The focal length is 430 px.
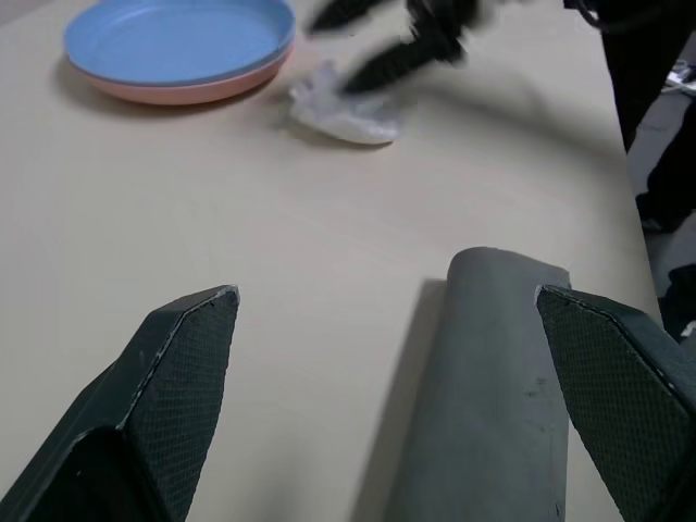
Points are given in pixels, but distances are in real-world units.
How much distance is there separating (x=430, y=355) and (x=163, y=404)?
5.32 inches

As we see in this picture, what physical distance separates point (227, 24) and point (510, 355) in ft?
1.39

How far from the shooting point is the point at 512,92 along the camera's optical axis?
0.38 meters

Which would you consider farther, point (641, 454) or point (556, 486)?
point (556, 486)

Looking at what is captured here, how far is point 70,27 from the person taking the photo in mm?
370

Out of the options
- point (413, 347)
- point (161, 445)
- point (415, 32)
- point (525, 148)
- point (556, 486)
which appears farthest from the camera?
point (525, 148)

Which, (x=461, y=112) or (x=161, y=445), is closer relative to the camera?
(x=161, y=445)

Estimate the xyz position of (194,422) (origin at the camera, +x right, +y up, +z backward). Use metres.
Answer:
(-0.027, -0.027, -0.073)

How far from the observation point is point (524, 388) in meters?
0.17

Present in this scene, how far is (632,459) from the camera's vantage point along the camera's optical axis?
0.07m

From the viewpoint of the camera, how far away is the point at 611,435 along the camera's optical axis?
2.84 inches

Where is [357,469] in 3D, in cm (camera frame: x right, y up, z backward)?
(0.3, -8.3, -17.1)

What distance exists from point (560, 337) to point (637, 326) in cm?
2.2

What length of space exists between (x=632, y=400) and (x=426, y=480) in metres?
0.10

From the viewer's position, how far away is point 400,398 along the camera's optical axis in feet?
0.63

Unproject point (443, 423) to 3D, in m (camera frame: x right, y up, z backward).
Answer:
(0.035, -0.060, -0.160)

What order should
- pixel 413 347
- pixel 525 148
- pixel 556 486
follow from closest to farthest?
1. pixel 556 486
2. pixel 413 347
3. pixel 525 148

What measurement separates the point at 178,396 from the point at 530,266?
0.18m

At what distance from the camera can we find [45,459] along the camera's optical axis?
0.05 meters

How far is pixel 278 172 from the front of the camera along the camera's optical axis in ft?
0.97

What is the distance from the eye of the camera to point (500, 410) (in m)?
0.16

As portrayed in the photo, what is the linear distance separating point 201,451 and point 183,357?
1.9 centimetres
